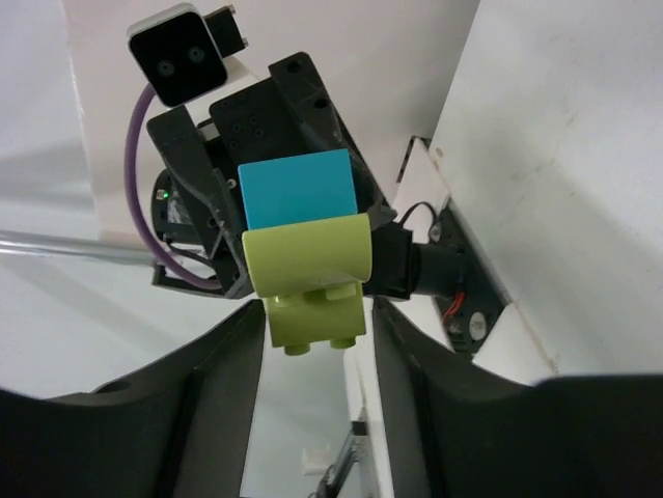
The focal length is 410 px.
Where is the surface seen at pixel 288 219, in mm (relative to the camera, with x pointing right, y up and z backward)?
(-13, 9, -125)

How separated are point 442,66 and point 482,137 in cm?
23.5

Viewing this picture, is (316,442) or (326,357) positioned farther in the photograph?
(316,442)

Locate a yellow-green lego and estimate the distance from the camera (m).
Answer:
(312, 272), 0.121 m

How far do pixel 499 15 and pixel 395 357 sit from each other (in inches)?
20.27

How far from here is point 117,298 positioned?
95.7 centimetres

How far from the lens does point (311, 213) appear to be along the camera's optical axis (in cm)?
12.5

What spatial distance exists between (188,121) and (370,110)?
53.0 cm

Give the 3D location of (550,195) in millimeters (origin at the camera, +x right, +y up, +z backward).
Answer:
(189, 46, -351)

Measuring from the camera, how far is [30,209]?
79.1cm

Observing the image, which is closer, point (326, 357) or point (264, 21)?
point (264, 21)

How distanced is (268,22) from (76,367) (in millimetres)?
1010

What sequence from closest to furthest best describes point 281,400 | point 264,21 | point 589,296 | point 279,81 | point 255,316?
1. point 255,316
2. point 279,81
3. point 589,296
4. point 264,21
5. point 281,400

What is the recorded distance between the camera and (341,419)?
4.106 feet

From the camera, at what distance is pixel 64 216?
806 mm

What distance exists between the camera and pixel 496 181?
0.439 meters

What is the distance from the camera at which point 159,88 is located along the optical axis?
22.7 centimetres

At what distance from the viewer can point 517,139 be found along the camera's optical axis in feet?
1.346
